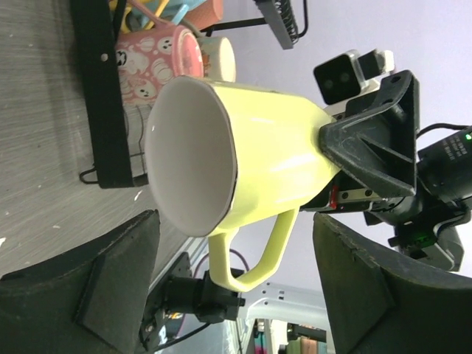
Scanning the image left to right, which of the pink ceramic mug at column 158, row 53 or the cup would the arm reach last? the cup
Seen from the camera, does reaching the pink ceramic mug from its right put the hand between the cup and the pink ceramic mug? yes
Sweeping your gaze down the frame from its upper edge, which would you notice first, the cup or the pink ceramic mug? the pink ceramic mug
